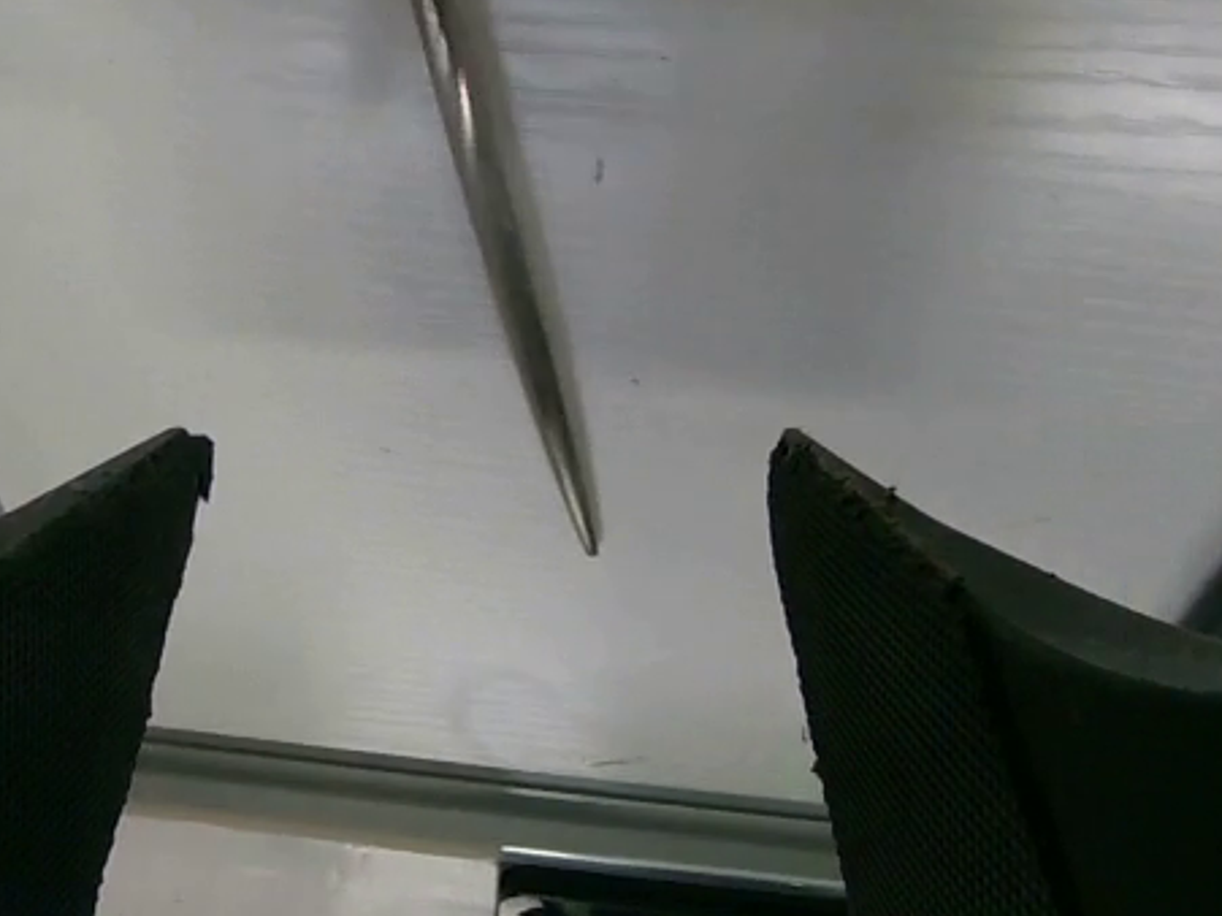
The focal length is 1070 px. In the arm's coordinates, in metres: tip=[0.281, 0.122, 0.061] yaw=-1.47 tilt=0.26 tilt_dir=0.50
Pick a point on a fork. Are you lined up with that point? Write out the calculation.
Fork: pixel (464, 128)
Spot straight below the gripper: (516, 253)
Offset right in the image ~ -0.009 m
Offset up in the image ~ 0.024 m
Image right, in the arm's axes = (cos(yaw), sin(yaw)) = (cos(-1.47), sin(-1.47)) = (0.101, -0.995)
Image up, in the arm's axes = (-sin(yaw), cos(yaw)) = (0.995, 0.101)
Move = offset right * image right + offset up * image up = -0.009 * (0.101, -0.995) + 0.024 * (0.995, 0.101) = (0.023, 0.011) m
Goal = tip + move = (0.281, 0.122) + (0.023, 0.011) = (0.304, 0.133) m
Length of the move = sqrt(0.023**2 + 0.011**2) = 0.025 m
Lined up (within 0.02 m)? 0.025 >= 0.02, so no
